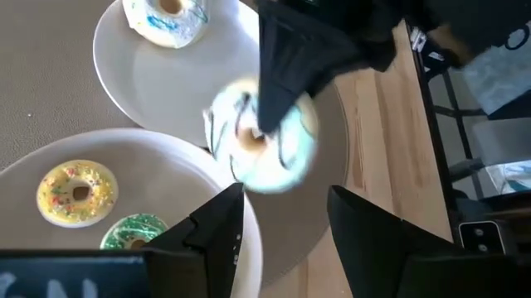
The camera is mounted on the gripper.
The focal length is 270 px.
**What's the z-distance of the yellow donut at (76, 192) from the camera?**
19.0 cm

**You're trying to reach the yellow donut at (76, 192). Move left or right?**
left

